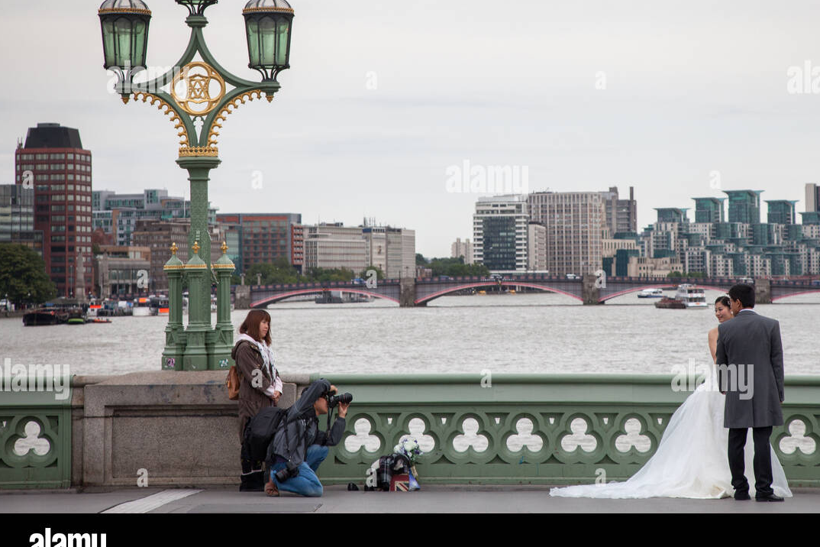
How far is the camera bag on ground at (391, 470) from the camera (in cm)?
865.6
